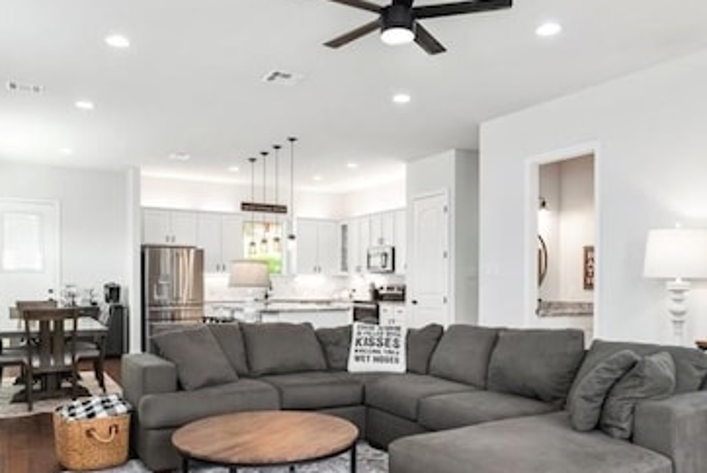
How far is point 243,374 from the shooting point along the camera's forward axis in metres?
4.31

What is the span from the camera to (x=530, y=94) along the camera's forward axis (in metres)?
5.41

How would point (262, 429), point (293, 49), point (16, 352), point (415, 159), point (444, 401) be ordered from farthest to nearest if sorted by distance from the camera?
point (415, 159) > point (16, 352) > point (293, 49) > point (444, 401) > point (262, 429)

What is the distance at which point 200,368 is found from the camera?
388 cm

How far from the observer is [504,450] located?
2.34 m

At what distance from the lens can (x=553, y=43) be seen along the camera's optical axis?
169 inches

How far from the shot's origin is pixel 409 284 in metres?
7.97

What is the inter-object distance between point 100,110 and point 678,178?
501cm

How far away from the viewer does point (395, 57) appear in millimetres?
4587

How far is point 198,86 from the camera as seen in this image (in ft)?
17.2

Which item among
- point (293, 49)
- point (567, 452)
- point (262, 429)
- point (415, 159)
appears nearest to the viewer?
point (567, 452)

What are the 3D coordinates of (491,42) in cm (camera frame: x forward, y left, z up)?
(425, -93, 129)

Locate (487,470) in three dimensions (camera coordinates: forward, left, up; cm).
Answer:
(216, -48, -84)

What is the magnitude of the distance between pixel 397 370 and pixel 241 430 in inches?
73.8

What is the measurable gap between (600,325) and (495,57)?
2.28 m

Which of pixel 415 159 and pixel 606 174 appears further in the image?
pixel 415 159

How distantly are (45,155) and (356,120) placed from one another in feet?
14.4

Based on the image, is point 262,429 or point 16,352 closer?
point 262,429

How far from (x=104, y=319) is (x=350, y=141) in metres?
4.38

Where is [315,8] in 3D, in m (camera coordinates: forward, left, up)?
(3.76, 0.22, 1.33)

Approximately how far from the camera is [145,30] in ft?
13.4

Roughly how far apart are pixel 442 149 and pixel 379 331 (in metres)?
3.56

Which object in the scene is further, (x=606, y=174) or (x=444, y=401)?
(x=606, y=174)
